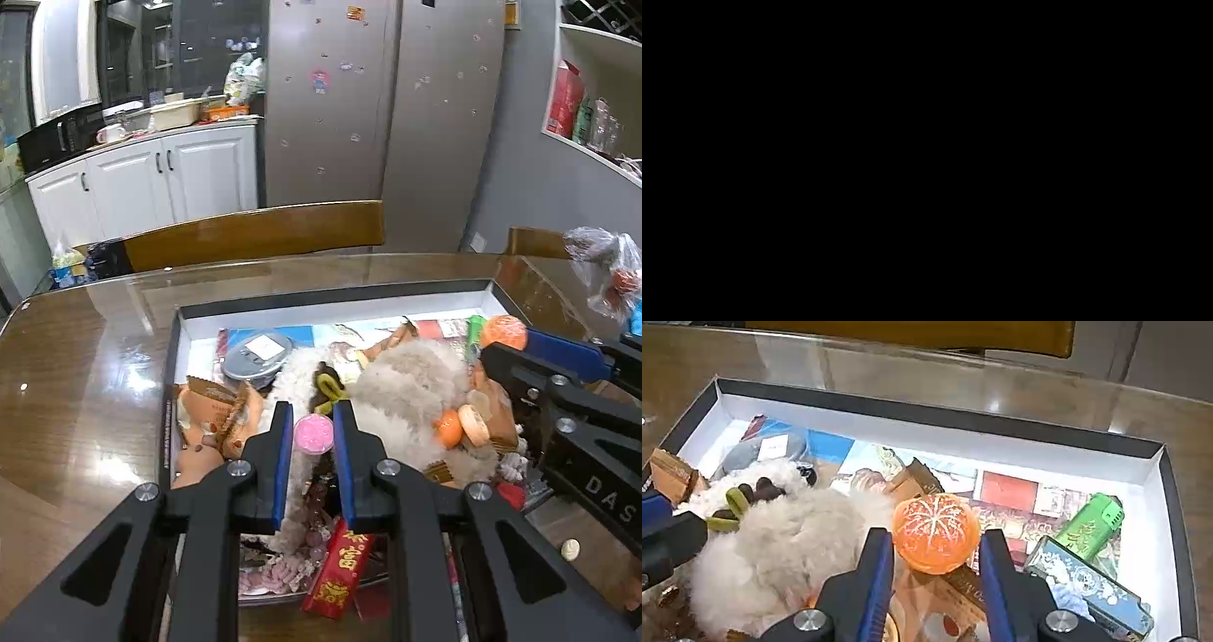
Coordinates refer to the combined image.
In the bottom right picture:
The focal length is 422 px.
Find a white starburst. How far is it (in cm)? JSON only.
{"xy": [937, 532], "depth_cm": 11.5}
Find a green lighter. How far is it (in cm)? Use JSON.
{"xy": [1093, 524], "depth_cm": 21.7}
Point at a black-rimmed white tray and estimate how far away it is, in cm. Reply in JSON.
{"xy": [942, 411], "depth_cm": 25.9}
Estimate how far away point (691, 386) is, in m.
0.34
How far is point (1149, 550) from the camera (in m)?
0.21
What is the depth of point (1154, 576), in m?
0.20
